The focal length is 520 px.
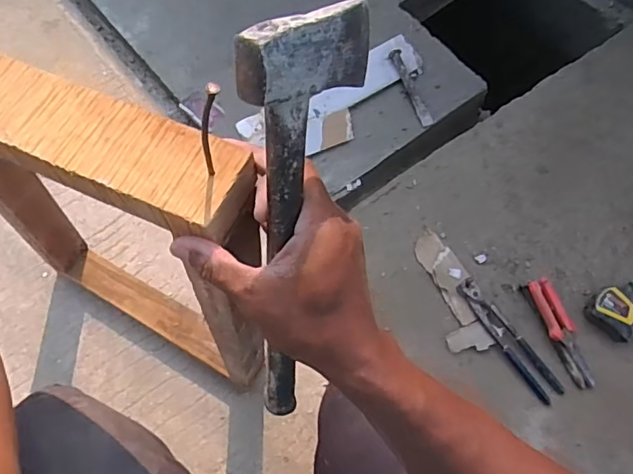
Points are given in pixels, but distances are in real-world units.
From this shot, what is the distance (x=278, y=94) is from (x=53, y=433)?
14.67 inches

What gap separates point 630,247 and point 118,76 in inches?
40.09

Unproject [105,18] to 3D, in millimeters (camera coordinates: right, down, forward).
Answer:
(-460, -477, 1124)

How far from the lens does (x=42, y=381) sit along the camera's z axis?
0.800 m

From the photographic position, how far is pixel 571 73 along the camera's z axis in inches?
40.05

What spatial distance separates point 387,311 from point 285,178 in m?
0.658

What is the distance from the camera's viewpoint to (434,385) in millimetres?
324

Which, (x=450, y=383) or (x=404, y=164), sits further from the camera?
(x=404, y=164)

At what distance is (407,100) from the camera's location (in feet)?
3.360

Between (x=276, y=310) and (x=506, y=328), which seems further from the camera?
(x=506, y=328)

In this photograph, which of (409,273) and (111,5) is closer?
(409,273)

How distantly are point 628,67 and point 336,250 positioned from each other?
3.790ft

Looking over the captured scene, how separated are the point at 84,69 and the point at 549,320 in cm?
98.6

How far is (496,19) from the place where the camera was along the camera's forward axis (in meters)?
1.366

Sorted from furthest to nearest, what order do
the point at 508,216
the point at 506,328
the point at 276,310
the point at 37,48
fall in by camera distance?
the point at 37,48 > the point at 508,216 > the point at 506,328 > the point at 276,310

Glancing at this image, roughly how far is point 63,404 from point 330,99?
2.443 ft

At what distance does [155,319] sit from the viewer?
0.818m

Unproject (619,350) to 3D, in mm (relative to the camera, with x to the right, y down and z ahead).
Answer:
(476, 178, 843)

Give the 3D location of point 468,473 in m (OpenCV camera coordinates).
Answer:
(0.090, 0.140, 0.316)

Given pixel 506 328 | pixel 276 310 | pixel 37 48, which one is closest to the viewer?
pixel 276 310

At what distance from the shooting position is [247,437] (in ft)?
2.604

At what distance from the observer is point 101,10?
3.697 ft

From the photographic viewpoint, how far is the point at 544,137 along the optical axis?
0.983m
